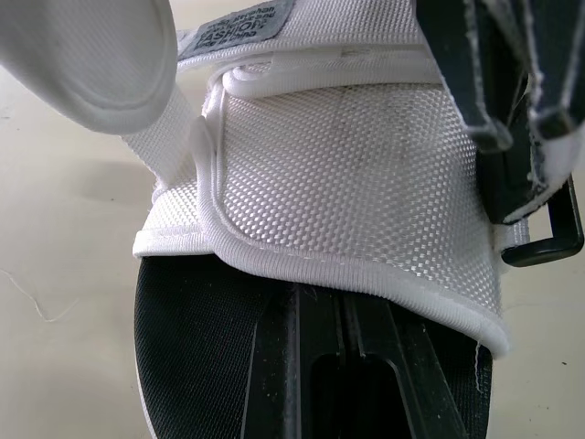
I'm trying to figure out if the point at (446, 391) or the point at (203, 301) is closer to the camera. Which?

The point at (446, 391)

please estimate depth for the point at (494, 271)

8.5 cm

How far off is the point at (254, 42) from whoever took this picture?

9.4 cm

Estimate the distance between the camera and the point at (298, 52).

8.9 cm

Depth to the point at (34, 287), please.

13.8 cm

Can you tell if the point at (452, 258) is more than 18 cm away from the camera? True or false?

False

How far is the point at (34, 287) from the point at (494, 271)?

15.9 cm

